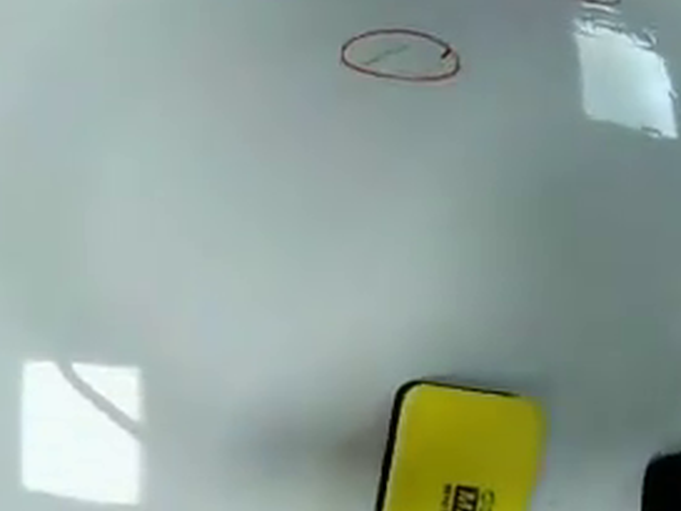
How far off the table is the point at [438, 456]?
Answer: It's 1.0 inches up.
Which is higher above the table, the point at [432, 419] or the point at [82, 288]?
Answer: It's the point at [432, 419].
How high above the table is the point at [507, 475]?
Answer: Its height is 1.0 inches.
